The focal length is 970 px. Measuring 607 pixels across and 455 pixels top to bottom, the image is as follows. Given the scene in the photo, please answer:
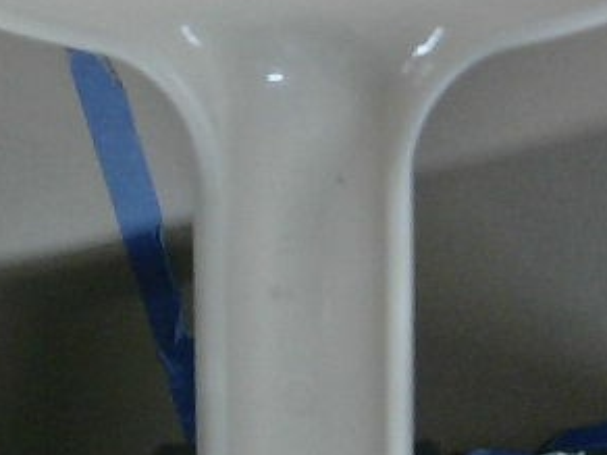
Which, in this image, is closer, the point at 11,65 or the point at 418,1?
the point at 418,1

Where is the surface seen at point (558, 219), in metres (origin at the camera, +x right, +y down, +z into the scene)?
(0.056, -0.002, 0.219)

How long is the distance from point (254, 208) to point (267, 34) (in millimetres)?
27

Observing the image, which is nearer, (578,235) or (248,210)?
(248,210)

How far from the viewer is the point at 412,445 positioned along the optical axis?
149 mm

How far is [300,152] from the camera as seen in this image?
139 mm

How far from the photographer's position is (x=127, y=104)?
0.665 feet

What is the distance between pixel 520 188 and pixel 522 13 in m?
0.07

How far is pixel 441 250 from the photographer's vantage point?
22.0 centimetres

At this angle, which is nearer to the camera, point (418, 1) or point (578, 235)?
point (418, 1)

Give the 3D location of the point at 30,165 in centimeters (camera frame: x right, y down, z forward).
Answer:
(-6.0, -1.4, 20.7)

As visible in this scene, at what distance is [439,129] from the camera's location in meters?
0.21

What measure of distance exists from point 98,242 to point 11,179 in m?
0.02

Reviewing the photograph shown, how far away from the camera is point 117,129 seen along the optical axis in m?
0.20

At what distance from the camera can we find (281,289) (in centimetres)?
13.9

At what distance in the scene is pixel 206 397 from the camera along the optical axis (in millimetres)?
142

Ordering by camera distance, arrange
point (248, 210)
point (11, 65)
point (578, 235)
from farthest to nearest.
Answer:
point (578, 235) > point (11, 65) > point (248, 210)

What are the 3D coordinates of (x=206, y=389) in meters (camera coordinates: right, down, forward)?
(-0.014, 0.024, 0.142)

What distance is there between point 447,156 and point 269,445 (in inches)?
3.65

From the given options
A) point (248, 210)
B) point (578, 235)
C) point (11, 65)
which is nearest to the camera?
point (248, 210)

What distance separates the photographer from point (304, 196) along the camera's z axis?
0.455 feet

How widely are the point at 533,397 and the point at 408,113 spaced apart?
0.367 feet
